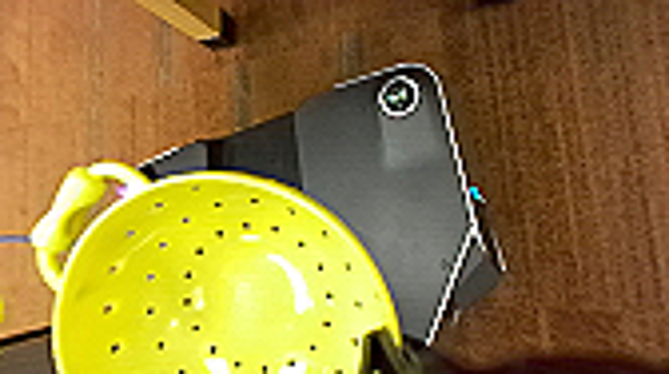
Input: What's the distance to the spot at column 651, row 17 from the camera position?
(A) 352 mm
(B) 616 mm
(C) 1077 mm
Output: B
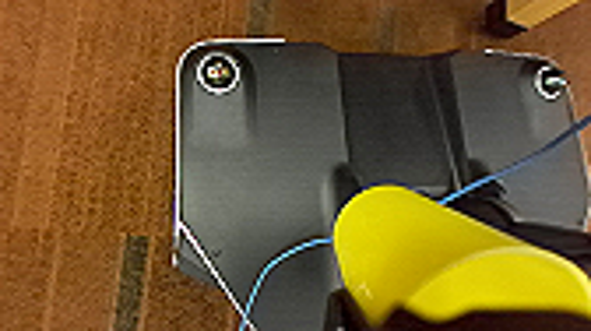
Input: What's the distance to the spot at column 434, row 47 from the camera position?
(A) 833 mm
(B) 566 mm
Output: A
